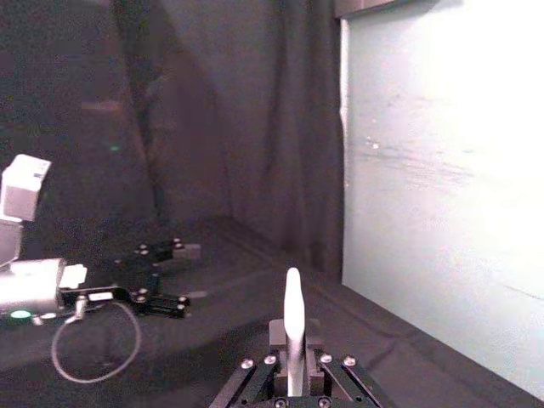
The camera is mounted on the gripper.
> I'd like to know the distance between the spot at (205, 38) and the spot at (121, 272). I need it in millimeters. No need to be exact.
593 millimeters
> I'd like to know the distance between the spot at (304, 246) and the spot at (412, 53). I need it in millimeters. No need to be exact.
551 millimeters
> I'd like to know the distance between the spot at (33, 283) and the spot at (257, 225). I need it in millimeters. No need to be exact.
640 millimeters
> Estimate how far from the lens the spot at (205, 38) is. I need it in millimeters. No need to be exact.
757 millimeters
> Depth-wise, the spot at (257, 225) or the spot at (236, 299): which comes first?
the spot at (236, 299)
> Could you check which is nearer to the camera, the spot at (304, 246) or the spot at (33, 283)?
the spot at (33, 283)
